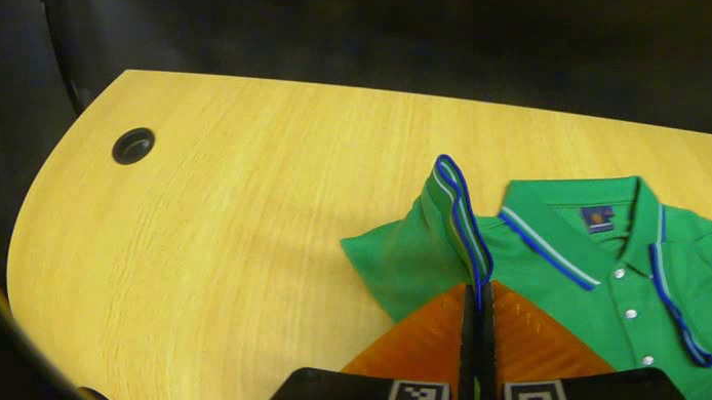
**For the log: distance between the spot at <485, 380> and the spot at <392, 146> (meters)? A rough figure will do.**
approximately 0.24 meters

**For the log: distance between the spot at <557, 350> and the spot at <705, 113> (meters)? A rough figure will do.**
approximately 0.48 meters

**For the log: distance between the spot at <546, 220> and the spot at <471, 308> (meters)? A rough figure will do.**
approximately 0.15 meters

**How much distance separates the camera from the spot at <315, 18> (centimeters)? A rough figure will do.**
approximately 28 centimeters

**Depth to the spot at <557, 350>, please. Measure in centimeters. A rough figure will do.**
approximately 8 centimeters

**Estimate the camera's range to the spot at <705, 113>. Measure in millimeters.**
approximately 245 millimeters

